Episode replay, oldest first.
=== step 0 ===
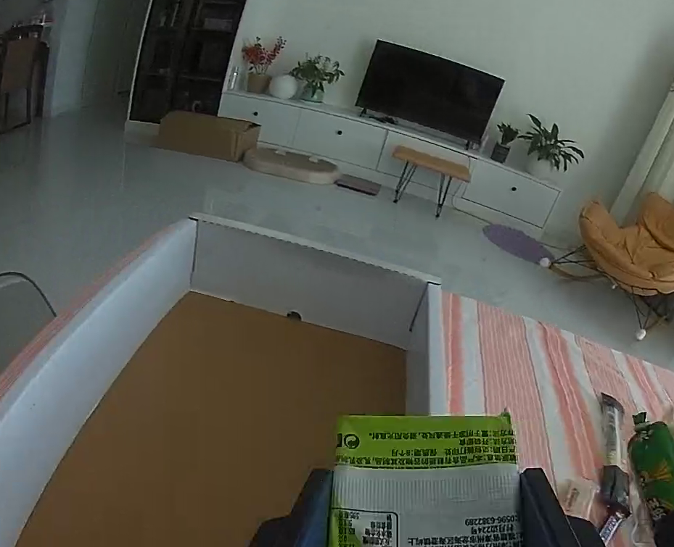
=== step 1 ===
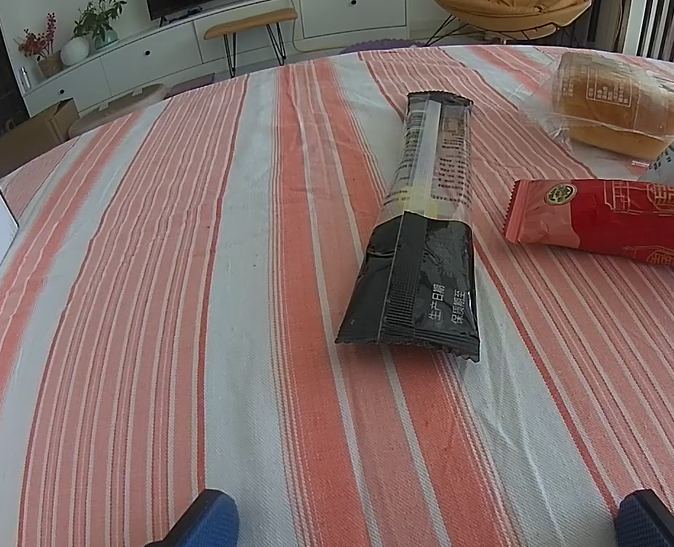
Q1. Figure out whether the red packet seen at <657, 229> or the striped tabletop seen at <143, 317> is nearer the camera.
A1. the red packet

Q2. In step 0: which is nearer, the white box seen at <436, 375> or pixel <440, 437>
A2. pixel <440, 437>

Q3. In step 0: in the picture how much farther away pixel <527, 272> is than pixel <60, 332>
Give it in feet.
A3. 6.5 ft

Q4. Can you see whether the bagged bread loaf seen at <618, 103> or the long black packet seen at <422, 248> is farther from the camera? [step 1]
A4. the bagged bread loaf

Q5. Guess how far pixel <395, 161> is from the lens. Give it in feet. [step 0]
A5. 9.3 ft

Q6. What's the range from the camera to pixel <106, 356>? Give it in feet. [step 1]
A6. 0.5 ft

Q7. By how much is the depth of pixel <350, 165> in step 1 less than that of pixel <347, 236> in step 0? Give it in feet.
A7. 6.4 ft

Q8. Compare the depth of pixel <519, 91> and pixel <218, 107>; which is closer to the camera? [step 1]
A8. pixel <519, 91>

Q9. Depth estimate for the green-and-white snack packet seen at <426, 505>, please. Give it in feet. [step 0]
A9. 0.3 ft

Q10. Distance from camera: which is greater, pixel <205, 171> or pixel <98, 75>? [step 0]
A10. pixel <98, 75>

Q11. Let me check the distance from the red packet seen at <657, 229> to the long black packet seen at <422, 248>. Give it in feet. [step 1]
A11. 0.3 ft

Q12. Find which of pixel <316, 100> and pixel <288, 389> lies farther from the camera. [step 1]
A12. pixel <316, 100>

